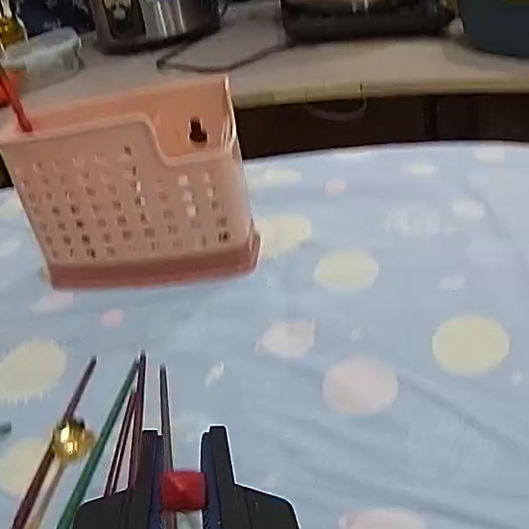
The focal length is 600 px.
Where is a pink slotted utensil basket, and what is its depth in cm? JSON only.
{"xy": [132, 202], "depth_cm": 45.2}
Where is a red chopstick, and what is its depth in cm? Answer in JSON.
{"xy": [36, 484], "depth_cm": 34.8}
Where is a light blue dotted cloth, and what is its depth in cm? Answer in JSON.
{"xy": [469, 427], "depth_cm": 30.7}
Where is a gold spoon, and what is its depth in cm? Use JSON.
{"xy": [72, 436], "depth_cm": 36.4}
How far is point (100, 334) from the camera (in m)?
0.45
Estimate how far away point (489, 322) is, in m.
0.37
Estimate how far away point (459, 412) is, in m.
0.32
